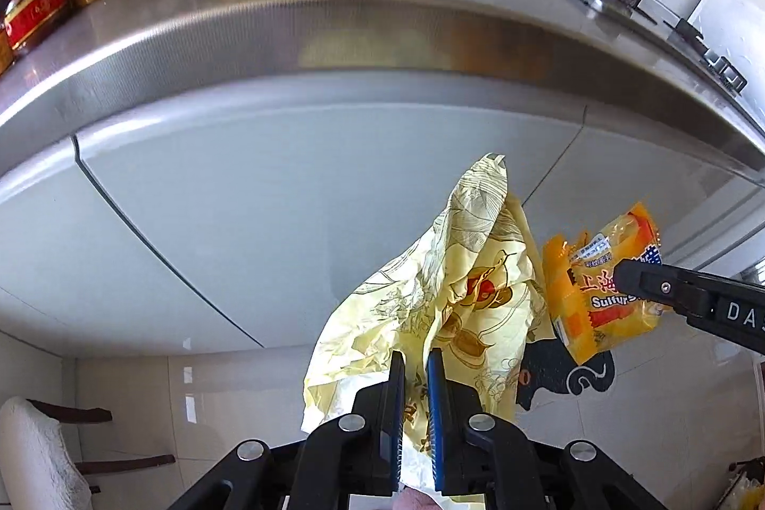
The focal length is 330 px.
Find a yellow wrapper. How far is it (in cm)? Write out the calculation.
Location: (465, 293)
Edges: (356, 288), (522, 354)
Size in the image = sqrt((522 - 356)^2 + (354 - 288)^2) = 179 px
True size ≈ 7.1 cm
Depth = focal length * true size / size in the image = 330 * 7.1 / 179 = 13.1 cm
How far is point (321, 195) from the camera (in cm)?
24.6
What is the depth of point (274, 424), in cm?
72.1
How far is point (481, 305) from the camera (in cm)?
12.3
